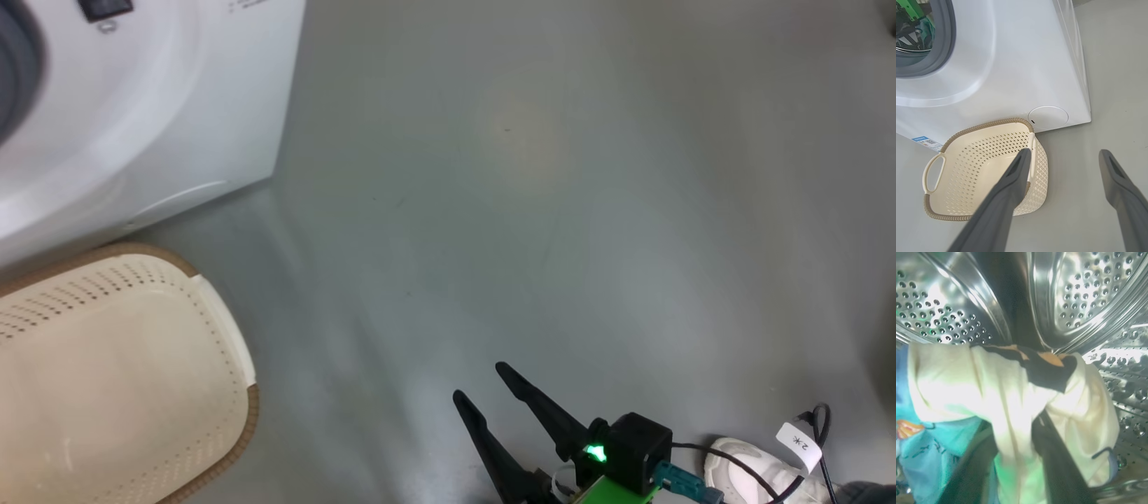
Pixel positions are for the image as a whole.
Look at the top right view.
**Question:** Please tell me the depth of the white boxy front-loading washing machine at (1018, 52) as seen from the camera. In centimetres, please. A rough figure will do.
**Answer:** 30 centimetres

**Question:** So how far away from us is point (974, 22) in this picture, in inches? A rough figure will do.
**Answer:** 11 inches

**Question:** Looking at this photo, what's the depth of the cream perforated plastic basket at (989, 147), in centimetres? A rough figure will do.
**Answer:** 54 centimetres

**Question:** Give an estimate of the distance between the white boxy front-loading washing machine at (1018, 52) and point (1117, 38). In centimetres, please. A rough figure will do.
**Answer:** 49 centimetres

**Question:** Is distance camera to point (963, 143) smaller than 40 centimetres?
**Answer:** Nope

